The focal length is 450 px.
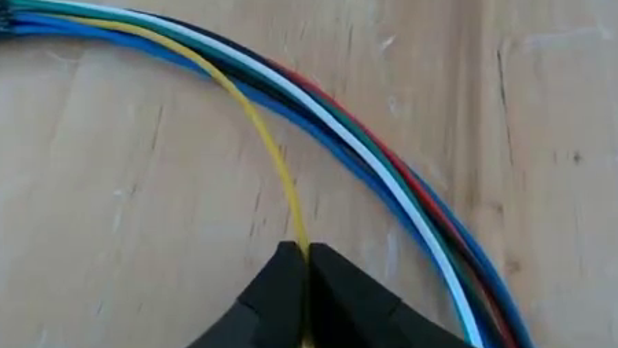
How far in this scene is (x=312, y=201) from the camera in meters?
0.12

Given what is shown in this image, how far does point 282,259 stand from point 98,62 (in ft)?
0.28

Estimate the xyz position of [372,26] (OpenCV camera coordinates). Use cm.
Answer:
(2.0, -4.7, 14.9)

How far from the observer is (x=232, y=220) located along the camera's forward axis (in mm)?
119

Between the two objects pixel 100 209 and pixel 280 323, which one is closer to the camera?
pixel 280 323

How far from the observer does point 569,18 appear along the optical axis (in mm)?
160

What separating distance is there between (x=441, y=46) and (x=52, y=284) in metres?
0.14

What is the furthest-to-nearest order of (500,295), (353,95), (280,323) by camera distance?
(353,95)
(500,295)
(280,323)

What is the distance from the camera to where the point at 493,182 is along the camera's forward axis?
133mm

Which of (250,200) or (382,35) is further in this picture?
(382,35)

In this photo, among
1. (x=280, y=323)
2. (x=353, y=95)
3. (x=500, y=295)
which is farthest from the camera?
(x=353, y=95)

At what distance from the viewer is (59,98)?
0.12m

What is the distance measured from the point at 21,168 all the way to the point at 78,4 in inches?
2.04

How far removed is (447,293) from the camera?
119 mm

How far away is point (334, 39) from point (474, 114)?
0.05m

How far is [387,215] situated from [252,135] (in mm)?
44

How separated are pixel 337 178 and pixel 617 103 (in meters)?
0.09

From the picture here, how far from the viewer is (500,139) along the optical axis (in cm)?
13.9

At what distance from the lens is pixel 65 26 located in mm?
128

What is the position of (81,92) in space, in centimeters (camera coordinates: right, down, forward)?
(-6.7, -2.4, 12.6)

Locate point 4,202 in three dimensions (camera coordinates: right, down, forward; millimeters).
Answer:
(-83, 8, 112)

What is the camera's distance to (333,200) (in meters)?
0.12
